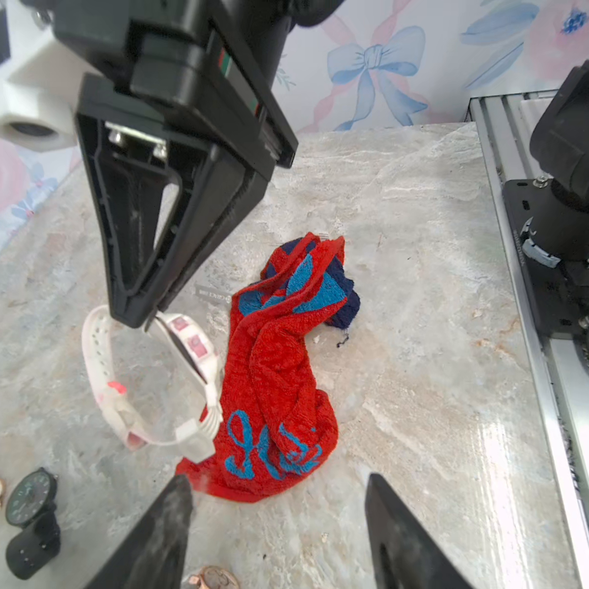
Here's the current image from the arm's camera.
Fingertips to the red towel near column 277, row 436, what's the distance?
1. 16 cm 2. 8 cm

1

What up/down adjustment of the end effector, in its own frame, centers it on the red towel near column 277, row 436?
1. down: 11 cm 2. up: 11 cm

1

